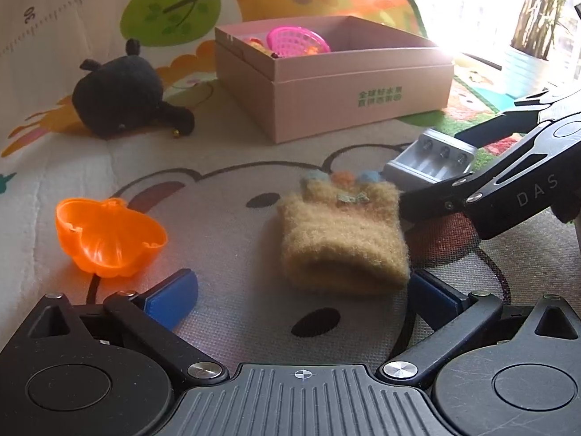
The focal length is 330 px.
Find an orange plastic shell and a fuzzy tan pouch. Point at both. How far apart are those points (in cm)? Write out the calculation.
Orange plastic shell: at (108, 238), depth ≈ 15.5 cm
Fuzzy tan pouch: at (341, 238), depth ≈ 14.4 cm
Difference in the image plane ≈ 12.1 cm
Depth difference = 15.5 - 14.4 = 1.1 cm
Total distance = √(difference in the image plane² + depth difference²) = √(12.1² + 1.1²) = 12.1 cm
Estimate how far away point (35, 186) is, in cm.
20.1
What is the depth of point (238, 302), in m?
0.15
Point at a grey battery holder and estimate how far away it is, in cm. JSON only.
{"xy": [434, 162], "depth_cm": 21.8}
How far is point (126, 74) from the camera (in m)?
0.26
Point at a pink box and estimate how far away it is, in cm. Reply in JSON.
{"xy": [337, 96], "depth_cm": 25.4}
